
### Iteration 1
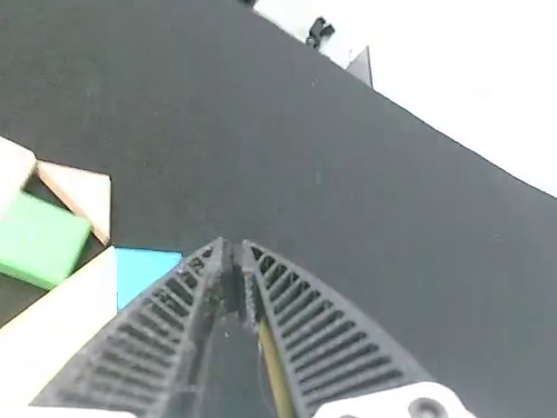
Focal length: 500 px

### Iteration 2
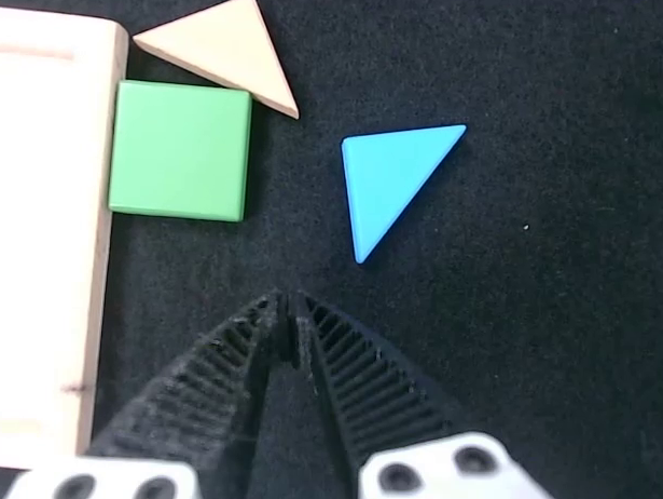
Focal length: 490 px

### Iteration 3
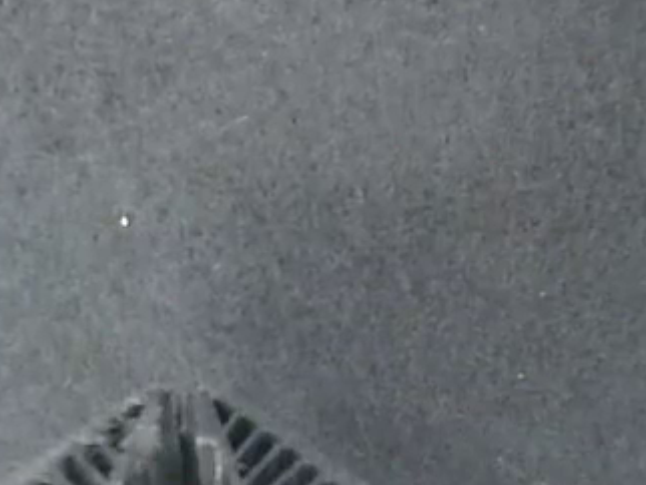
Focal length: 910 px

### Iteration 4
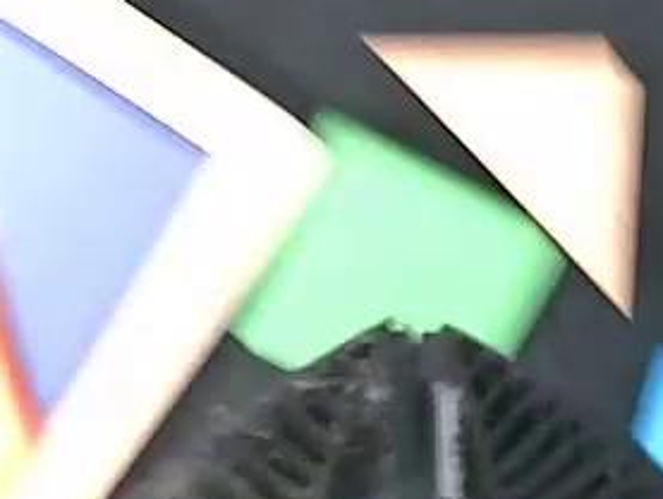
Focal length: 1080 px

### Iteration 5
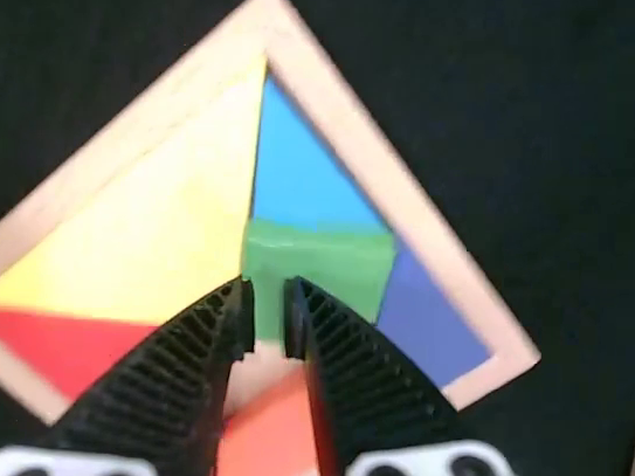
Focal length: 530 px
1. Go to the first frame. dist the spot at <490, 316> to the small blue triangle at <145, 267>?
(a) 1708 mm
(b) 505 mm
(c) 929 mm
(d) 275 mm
d
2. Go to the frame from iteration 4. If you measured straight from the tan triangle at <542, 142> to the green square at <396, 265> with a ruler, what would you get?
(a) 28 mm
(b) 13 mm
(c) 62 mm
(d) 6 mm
a
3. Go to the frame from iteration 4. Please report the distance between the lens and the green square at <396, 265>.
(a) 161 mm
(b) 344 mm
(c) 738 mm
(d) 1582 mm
a
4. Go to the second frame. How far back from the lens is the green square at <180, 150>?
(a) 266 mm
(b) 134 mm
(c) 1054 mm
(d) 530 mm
b
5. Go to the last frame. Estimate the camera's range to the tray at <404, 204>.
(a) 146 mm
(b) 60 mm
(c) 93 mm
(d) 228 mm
a
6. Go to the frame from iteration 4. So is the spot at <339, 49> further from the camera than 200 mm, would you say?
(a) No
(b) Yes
a
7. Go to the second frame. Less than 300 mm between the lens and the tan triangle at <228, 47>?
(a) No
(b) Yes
b
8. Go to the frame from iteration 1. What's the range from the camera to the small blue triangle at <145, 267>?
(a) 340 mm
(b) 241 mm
b
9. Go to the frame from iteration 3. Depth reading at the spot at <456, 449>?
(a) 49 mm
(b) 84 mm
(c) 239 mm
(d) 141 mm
d
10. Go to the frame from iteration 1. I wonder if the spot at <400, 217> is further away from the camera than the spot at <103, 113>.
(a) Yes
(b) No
a
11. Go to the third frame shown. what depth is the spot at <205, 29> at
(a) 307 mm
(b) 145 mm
b
